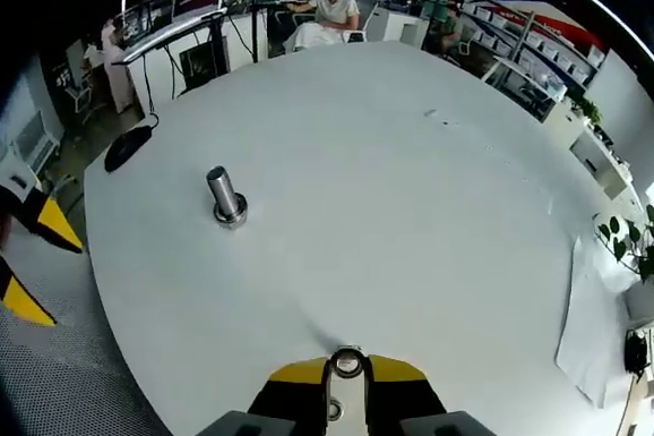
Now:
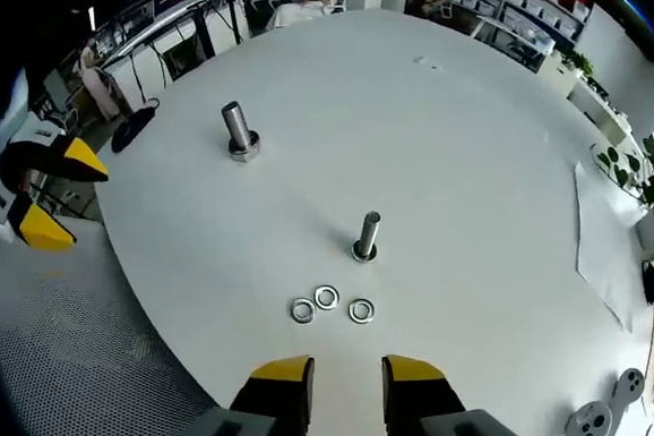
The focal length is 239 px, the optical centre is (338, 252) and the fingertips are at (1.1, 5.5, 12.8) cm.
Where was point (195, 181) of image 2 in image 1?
[178, 240]
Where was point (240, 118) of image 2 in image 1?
[227, 185]
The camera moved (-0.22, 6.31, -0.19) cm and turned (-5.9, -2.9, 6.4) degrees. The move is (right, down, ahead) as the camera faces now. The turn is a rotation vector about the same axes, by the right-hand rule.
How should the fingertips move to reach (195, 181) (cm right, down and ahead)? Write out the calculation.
Same point in image 1: (178, 240)
Lens distortion: too large to triangulate
Depth ≈ 22.6 cm
Right of the camera ≈ -16.2 cm
Down from the camera ≈ -8.0 cm
From the fingertips = (right, down, depth) − fingertips = (-16.2, -8.0, 22.6) − (1.1, 5.5, 12.8) = (-17.3, -13.5, 9.8) cm
Would the fingertips close on that exact spot? no
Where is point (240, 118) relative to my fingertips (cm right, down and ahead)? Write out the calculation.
Same point in image 1: (227, 185)
Lens distortion: too large to triangulate
Depth ≈ 19.1 cm
Right of the camera ≈ -9.6 cm
Down from the camera ≈ -13.0 cm
From the fingertips = (right, down, depth) − fingertips = (-9.6, -13.0, 19.1) − (1.1, 5.5, 12.8) = (-10.7, -18.5, 6.3) cm
Would the fingertips close on that exact spot? no
